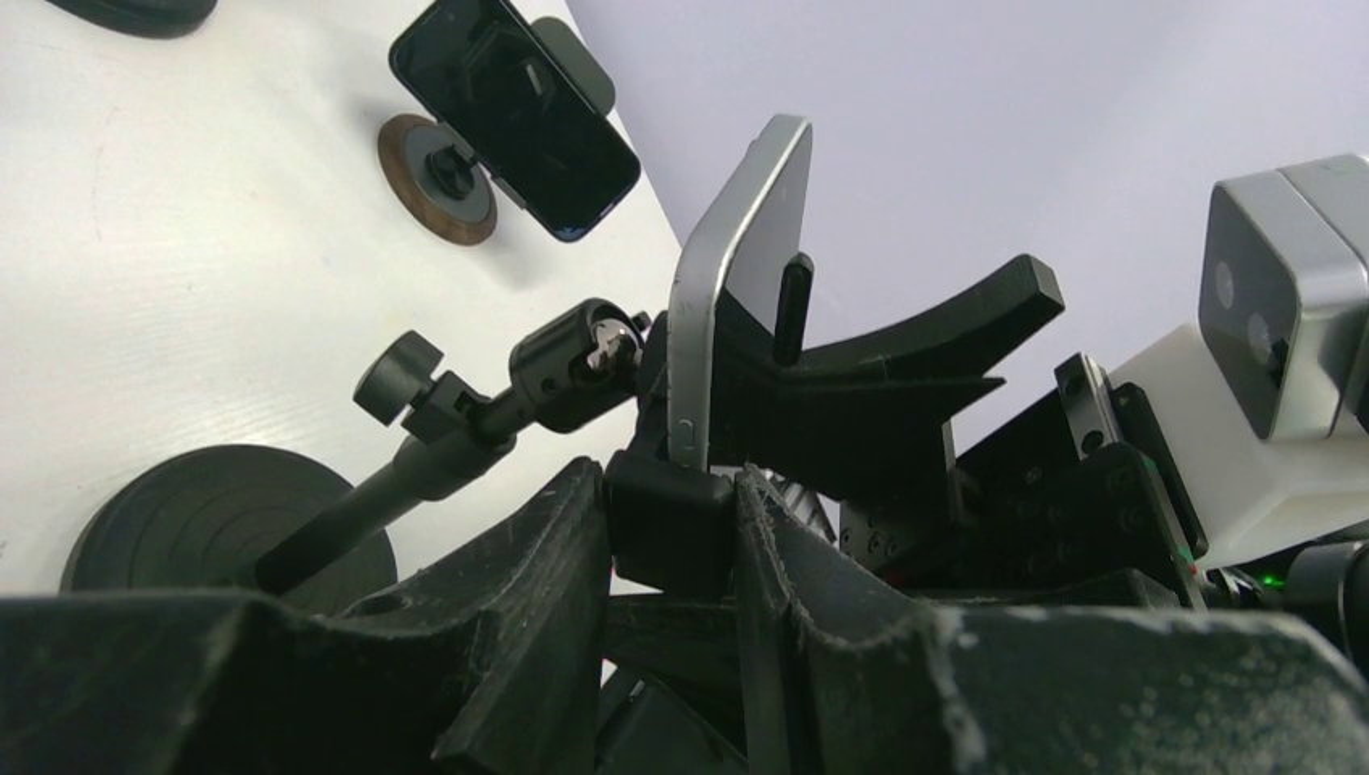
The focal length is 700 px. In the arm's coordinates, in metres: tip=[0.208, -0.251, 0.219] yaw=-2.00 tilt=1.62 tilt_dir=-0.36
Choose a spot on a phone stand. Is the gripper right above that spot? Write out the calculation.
Phone stand: pixel (435, 176)
Where the gripper would land: (167, 685)
Offset right in the image ≈ -0.007 m, ignoring height (the point only appears right of the landing spot because of the viewpoint)
Offset up in the image ≈ 0.321 m
Image right, in the arm's axes = (cos(yaw), sin(yaw)) = (cos(-2.00), sin(-2.00)) = (-0.416, -0.909)
Image up, in the arm's axes = (-sin(yaw), cos(yaw)) = (0.909, -0.416)
Move = offset right × image right + offset up × image up = -0.007 × (-0.416, -0.909) + 0.321 × (0.909, -0.416) = (0.295, -0.127) m
Goal = tip + move = (0.208, -0.251) + (0.295, -0.127) = (0.503, -0.378) m
Distance to move = √(0.295² + (-0.127)²) = 0.321 m
Lined up (within 0.02 m)? 0.321 ≥ 0.02, so no
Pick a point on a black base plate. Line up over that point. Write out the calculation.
Black base plate: pixel (225, 499)
Where the gripper would land: (167, 685)
Offset right in the image ≈ -0.018 m, ignoring height (the point only appears right of the landing spot because of the viewpoint)
Offset up in the image ≈ 0.062 m
Image right, in the arm's axes = (cos(yaw), sin(yaw)) = (cos(-2.00), sin(-2.00)) = (-0.416, -0.909)
Image up, in the arm's axes = (-sin(yaw), cos(yaw)) = (0.909, -0.416)
Move = offset right × image right + offset up × image up = -0.018 × (-0.416, -0.909) + 0.062 × (0.909, -0.416) = (0.064, -0.009) m
Goal = tip + move = (0.208, -0.251) + (0.064, -0.009) = (0.272, -0.260) m
Distance to move = √(0.064² + (-0.009)²) = 0.065 m
Lined up before moving (within 0.02 m)? 0.065 ≥ 0.02, so no
